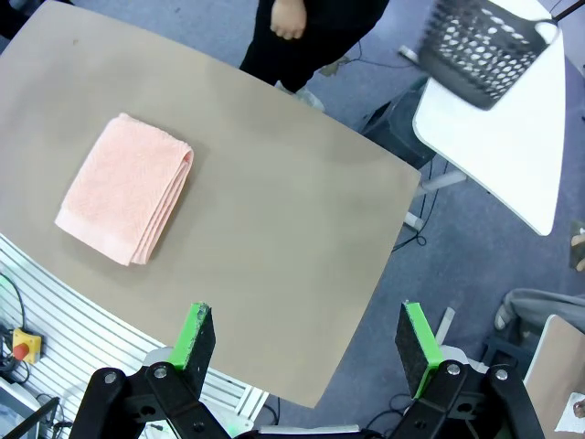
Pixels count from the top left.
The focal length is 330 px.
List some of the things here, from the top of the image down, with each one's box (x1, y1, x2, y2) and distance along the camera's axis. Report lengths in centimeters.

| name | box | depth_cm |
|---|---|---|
| white table | [413, 0, 565, 235] | 84.0 |
| pink folded towel | [55, 113, 193, 265] | 56.7 |
| white table | [0, 234, 269, 434] | 70.0 |

